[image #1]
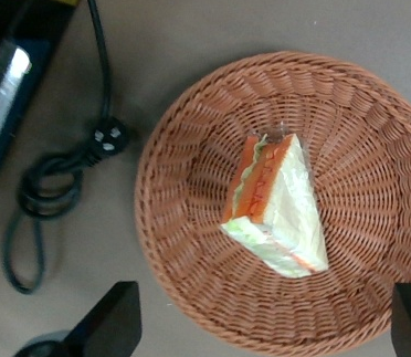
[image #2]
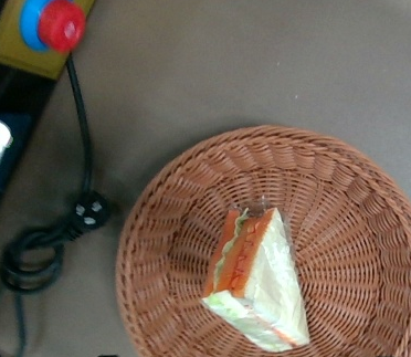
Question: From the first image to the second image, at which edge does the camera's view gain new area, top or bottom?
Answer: Top

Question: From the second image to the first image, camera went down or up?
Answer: Down

